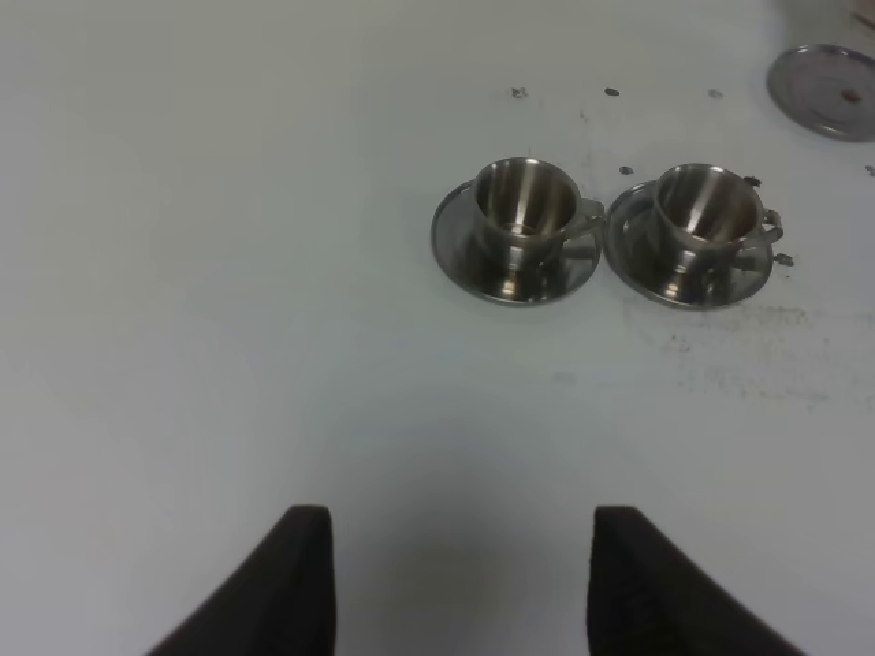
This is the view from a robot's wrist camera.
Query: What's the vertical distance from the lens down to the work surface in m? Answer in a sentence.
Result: The camera is at 0.336 metres.
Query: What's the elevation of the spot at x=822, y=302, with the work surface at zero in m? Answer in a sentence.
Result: Its height is 0.000 metres.
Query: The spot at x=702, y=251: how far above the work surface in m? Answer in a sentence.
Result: Its height is 0.030 metres.
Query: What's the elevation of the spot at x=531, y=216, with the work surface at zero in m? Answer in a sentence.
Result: It's 0.017 metres up.
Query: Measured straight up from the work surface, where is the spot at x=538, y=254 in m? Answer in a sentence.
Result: It's 0.023 metres up.
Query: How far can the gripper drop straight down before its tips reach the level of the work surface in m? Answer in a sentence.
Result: The drop is 0.219 metres.
